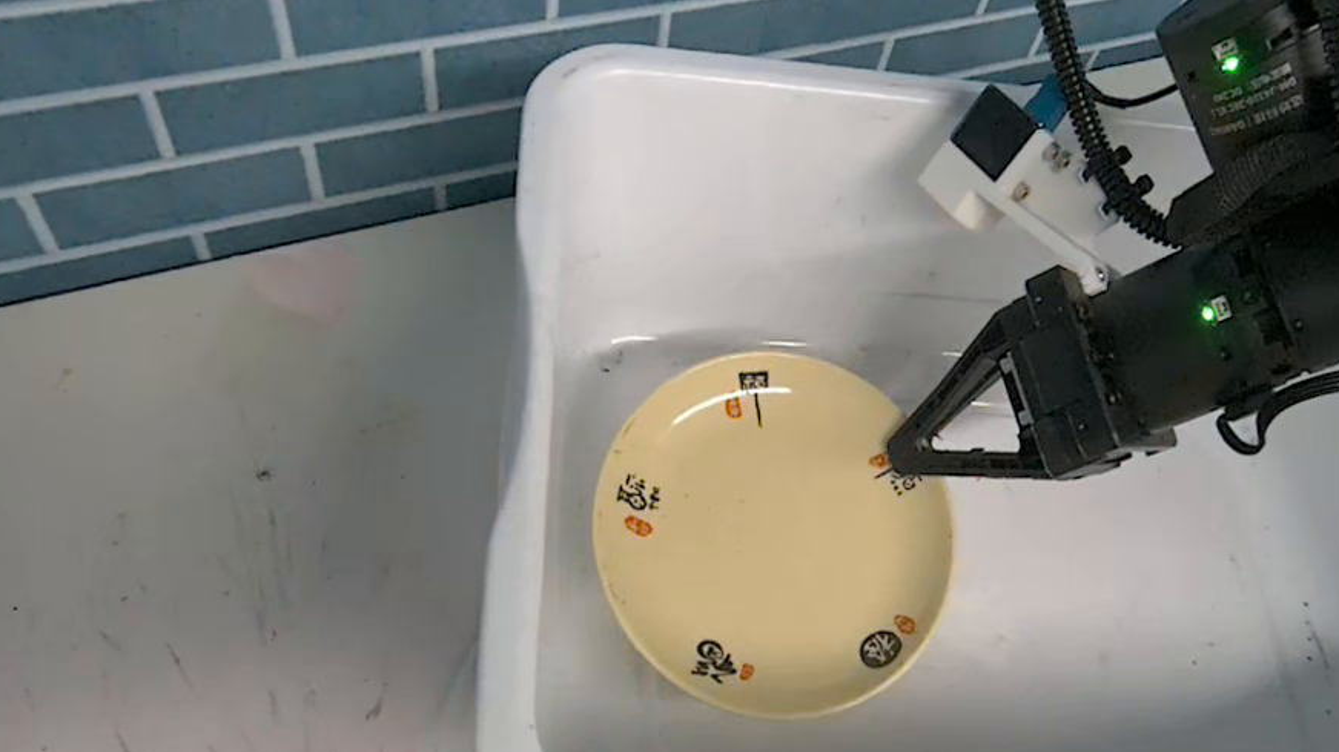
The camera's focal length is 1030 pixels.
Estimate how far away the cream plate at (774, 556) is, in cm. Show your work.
Actual span ≈ 15.6 cm
Edge pixels: (676, 376), (865, 698)
Apparent span = sqrt((865 - 676)^2 + (698 - 376)^2) = 373 px
Depth = focal length * actual span / apparent span = 1030 * 15.6 / 373 = 43.1 cm
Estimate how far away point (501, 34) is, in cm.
50.8
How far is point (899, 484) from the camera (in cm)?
46.1
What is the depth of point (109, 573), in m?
0.434
